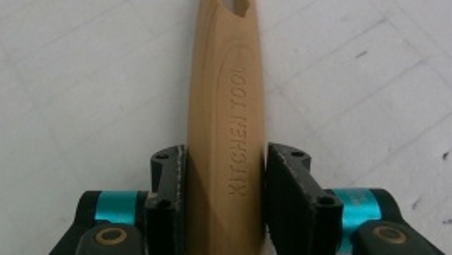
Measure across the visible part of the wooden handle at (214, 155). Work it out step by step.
Real size ~ 1.8 cm
Edges: (188, 155), (262, 155)
Apparent size = 262 - 188 = 74 px
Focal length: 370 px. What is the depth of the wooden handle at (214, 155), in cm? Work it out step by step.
Distance from the camera = focal length * real size / apparent size = 370 * 1.8 / 74 = 9.0 cm
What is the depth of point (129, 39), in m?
0.129
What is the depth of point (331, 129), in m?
0.118
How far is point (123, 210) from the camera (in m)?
0.077
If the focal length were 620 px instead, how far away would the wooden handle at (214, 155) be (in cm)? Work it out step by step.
Distance from the camera = focal length * real size / apparent size = 620 * 1.8 / 74 = 15.1 cm
